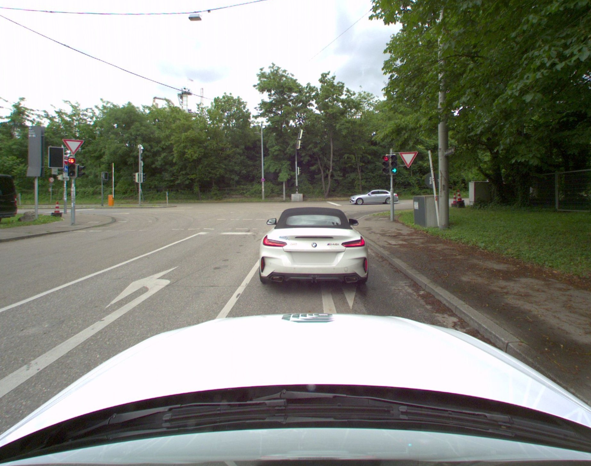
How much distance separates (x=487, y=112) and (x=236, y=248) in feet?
22.4

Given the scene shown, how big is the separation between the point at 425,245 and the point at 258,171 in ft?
118

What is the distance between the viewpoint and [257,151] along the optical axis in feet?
146

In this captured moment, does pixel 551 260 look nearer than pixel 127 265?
Yes

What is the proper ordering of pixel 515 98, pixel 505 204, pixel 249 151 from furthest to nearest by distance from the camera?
1. pixel 249 151
2. pixel 505 204
3. pixel 515 98

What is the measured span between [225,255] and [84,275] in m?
3.02

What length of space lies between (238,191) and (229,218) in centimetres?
2372

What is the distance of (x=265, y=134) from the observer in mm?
39852

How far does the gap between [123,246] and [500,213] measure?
14657 millimetres

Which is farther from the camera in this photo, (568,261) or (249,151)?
(249,151)

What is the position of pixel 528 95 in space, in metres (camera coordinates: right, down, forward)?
(3.07, -1.79, 3.85)

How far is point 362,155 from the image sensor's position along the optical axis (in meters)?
42.9

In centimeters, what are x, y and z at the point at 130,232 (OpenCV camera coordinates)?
(-674, -7, 1299)

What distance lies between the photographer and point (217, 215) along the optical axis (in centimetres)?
2068

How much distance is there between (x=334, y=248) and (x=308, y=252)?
404 millimetres

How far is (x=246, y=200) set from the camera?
39.7 m

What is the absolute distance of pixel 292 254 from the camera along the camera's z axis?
16.0 feet

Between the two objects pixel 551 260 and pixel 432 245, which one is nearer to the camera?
pixel 551 260

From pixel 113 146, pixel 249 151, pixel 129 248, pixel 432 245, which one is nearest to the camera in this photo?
pixel 432 245

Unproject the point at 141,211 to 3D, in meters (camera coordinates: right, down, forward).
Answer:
(-12.65, -1.81, 25.77)

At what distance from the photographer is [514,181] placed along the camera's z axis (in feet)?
61.4

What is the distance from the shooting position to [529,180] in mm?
16155

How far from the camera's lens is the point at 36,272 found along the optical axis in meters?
6.61
